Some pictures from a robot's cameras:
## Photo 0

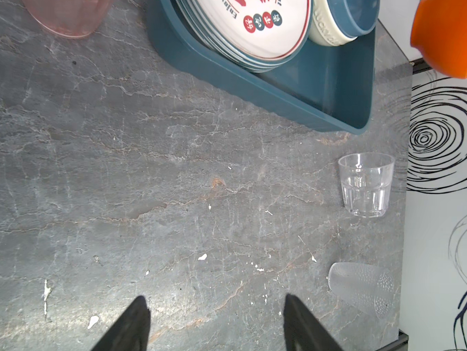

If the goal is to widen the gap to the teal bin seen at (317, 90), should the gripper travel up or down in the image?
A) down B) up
A
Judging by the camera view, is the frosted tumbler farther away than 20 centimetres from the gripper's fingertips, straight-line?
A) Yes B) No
A
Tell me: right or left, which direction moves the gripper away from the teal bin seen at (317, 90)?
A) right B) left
B
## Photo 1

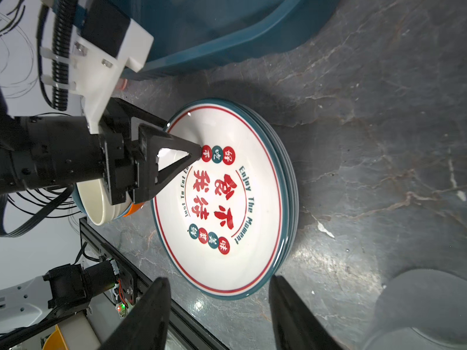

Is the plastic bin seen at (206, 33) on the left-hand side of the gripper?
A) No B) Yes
B
